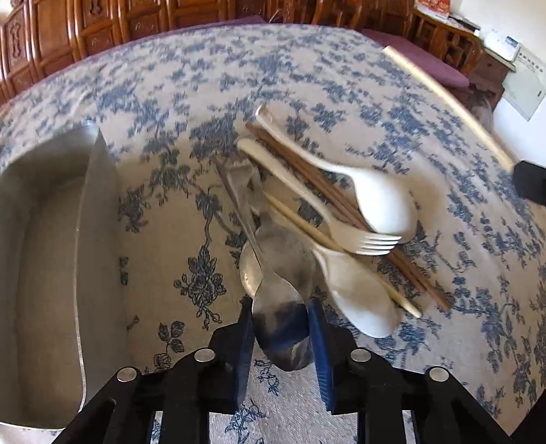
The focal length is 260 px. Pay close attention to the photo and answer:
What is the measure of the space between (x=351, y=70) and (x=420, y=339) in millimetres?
384

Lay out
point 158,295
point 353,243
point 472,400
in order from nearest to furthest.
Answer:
point 472,400 → point 158,295 → point 353,243

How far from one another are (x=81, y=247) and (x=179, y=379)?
3.35 inches

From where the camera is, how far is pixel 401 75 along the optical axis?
0.377 meters

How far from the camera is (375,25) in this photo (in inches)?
40.29

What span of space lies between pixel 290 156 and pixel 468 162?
0.739ft

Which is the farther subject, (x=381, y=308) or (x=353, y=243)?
(x=353, y=243)

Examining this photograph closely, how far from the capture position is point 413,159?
0.231 metres

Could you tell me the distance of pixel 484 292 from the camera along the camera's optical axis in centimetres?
15.2

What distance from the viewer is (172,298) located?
0.472 ft

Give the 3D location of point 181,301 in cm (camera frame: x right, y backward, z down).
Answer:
(-5.5, -14.3, 4.7)

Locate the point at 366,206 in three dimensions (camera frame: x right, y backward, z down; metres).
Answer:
(0.064, -0.171, -0.011)

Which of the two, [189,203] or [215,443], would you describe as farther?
[189,203]

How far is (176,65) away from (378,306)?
1.367ft

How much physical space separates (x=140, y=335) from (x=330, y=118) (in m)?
0.258

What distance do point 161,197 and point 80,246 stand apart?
0.090 metres

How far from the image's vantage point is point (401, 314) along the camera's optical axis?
14.4 cm

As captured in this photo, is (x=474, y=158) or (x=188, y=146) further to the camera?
(x=474, y=158)

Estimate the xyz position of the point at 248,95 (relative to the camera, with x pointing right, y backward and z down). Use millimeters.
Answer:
(-29, -275, -146)

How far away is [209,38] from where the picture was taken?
0.423 meters

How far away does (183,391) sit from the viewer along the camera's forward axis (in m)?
0.059

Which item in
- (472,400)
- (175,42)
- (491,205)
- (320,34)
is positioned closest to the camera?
(472,400)

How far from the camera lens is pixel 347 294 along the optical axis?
0.446ft
